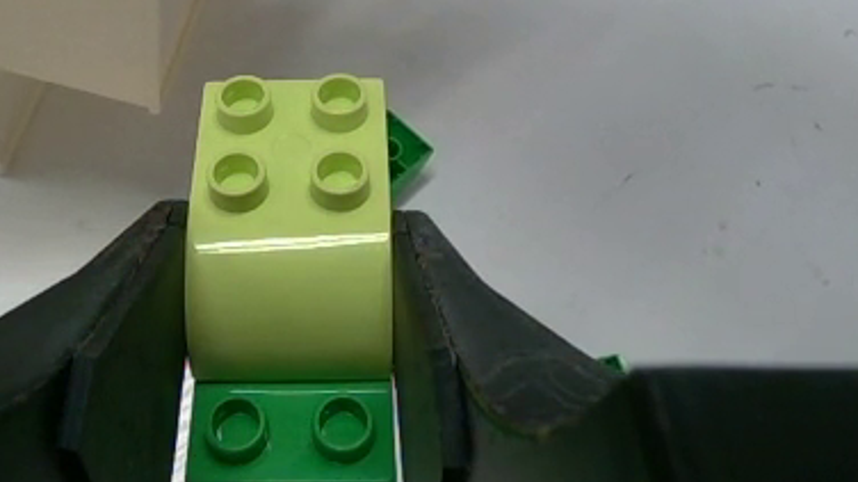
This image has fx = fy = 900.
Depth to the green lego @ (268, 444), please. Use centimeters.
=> It's about 13.3 cm away.
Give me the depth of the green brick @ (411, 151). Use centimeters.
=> It's about 43.0 cm away.
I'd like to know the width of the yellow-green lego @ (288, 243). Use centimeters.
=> Around 3.1 cm, I'd say.
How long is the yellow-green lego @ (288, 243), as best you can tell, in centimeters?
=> About 5.0 cm.
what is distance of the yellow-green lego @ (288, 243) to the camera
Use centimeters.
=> Somewhere near 13.5 cm.
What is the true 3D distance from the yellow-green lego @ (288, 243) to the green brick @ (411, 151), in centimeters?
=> That's roughly 29.9 cm.
